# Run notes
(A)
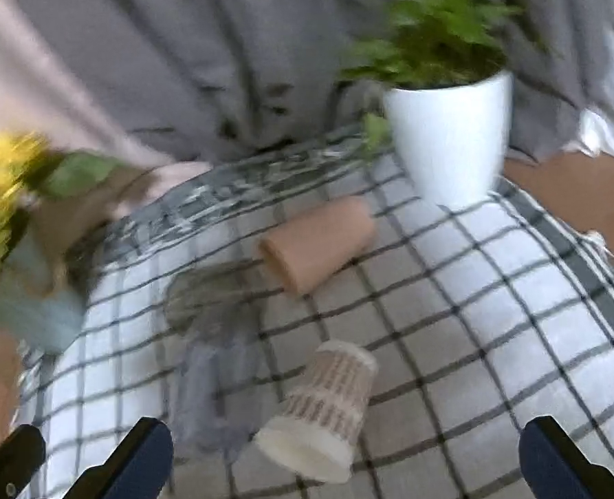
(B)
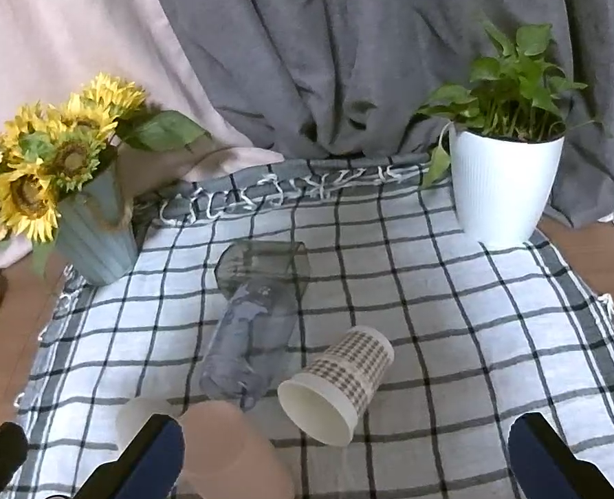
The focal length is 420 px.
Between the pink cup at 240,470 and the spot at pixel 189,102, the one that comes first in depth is the pink cup at 240,470.
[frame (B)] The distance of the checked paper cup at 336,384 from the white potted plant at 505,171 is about 29.4 centimeters.
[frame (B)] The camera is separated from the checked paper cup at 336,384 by 31.4 centimeters.
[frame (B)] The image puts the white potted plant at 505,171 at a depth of 42.3 centimeters.
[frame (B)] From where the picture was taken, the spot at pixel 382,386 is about 37.5 centimeters away.
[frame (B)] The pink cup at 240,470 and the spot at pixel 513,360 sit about 27.9 centimeters from each other.
